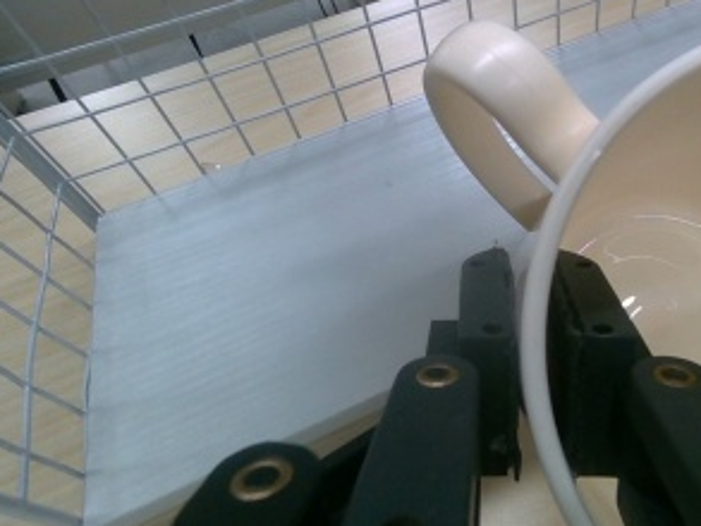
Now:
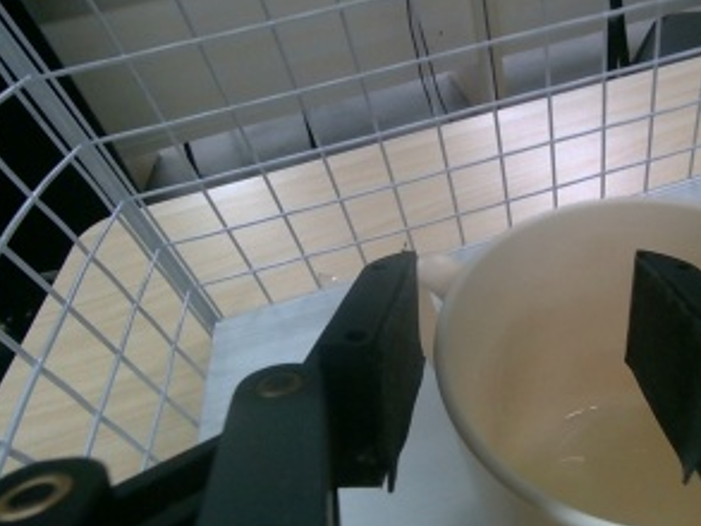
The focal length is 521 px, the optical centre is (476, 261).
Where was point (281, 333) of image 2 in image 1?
[168, 218]
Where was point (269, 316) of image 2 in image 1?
[153, 205]
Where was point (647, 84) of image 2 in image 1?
out of view
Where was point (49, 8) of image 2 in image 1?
out of view
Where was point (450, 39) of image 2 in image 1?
out of view
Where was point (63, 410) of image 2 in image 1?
out of view
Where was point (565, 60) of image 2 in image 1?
out of view
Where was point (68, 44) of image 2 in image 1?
out of view
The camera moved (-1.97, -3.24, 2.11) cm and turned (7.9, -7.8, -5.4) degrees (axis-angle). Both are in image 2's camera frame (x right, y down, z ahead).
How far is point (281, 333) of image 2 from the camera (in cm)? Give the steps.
Match in image 1: (168, 218)
Lens distortion: small
With the camera's turn undone = (168, 218) rotated by (-7.9, 7.8, 5.4) degrees = (260, 267)
Shift in y = 267 - 333 = -66 px
Pixels from centre = 267 - 261 = 6 px
Depth = (focal length * move down - pixels from centre * move ahead) / shift = (521 * (-3.24) - 6 * 2.11) / (-66) = (-1688.04 - 12.66) / (-66) = -1700.7 / (-66) = 25.8 cm
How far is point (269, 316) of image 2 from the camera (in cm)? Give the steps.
Match in image 1: (153, 205)
Lens distortion: small
With the camera's turn undone = (153, 205) rotated by (-7.9, 7.8, 5.4) degrees = (249, 254)
Shift in y = 254 - 316 = -62 px
Pixels from centre = 254 - 261 = -7 px
Depth = (focal length * move down - pixels from centre * move ahead) / shift = (521 * (-3.24) - (-7) * 2.11) / (-62) = (-1688.04 - (-14.77)) / (-62) = -1673.27 / (-62) = 27.0 cm
